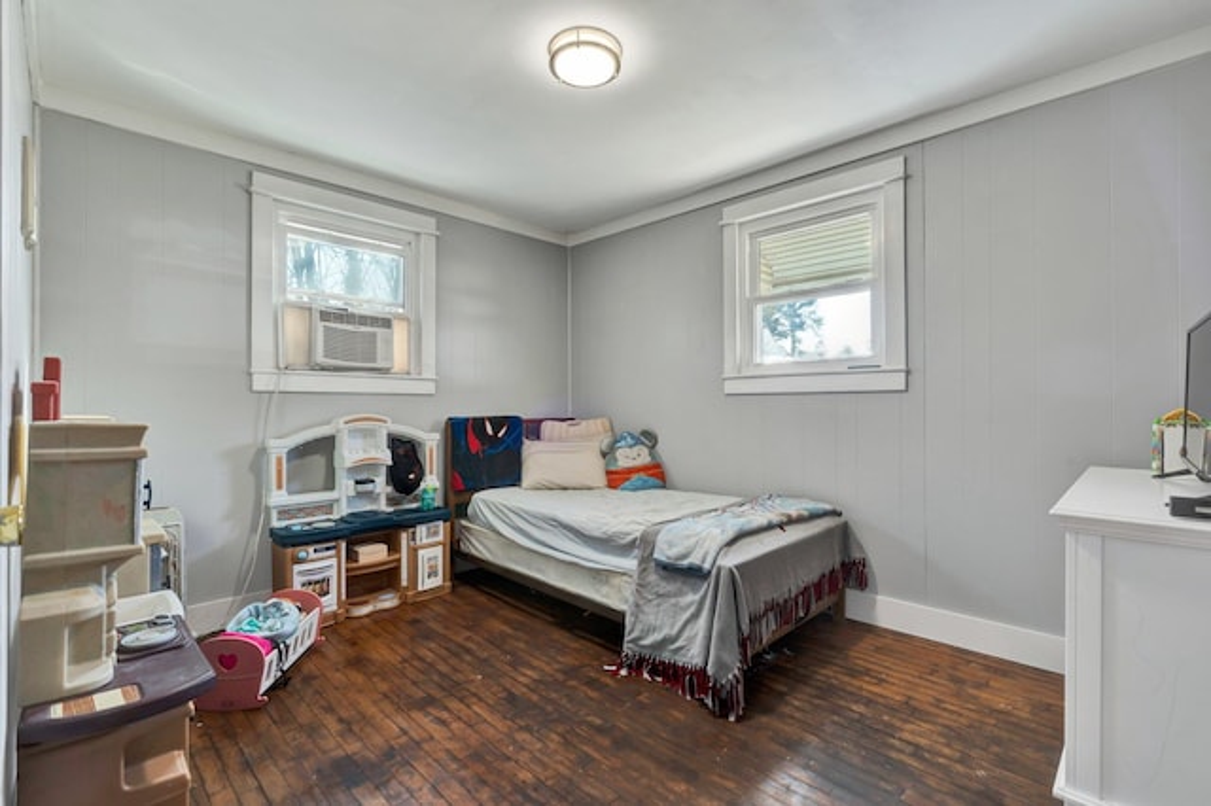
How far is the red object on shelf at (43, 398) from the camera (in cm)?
146.9
